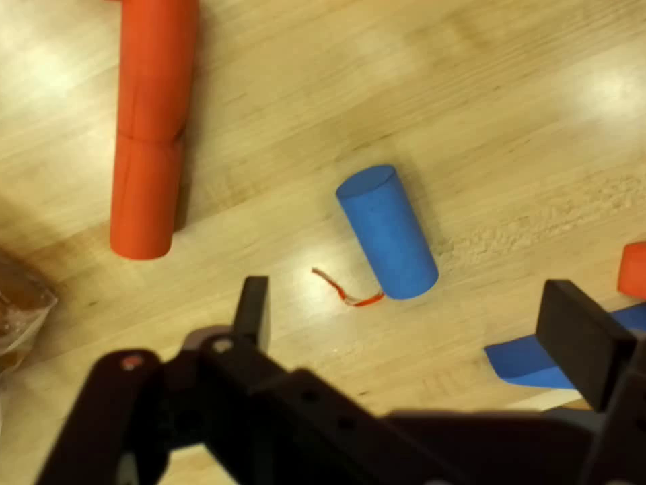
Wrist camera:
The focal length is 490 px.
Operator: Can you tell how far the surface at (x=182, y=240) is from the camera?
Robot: 0.337 metres
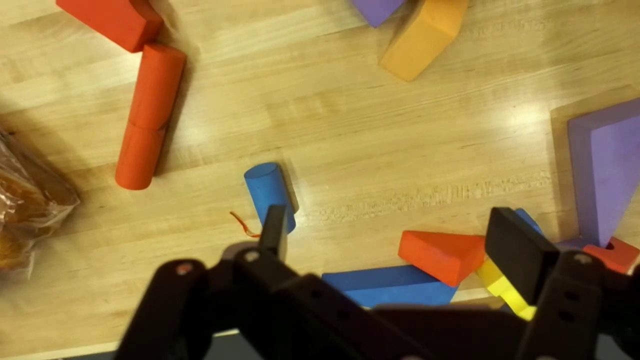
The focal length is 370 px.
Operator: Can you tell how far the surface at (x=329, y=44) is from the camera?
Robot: 0.359 metres
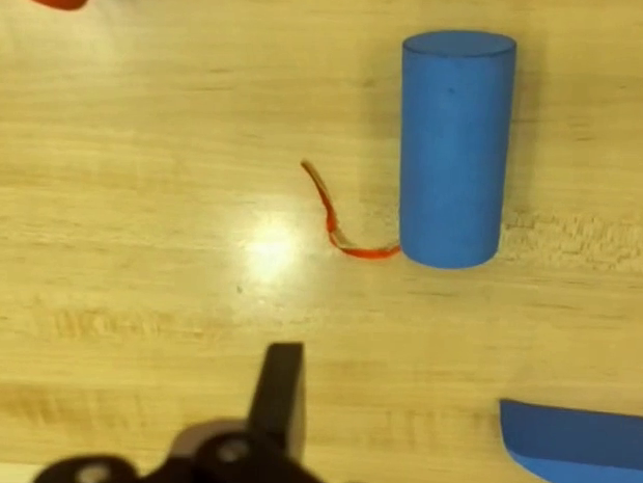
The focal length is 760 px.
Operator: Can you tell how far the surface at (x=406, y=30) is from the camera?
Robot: 0.284 metres
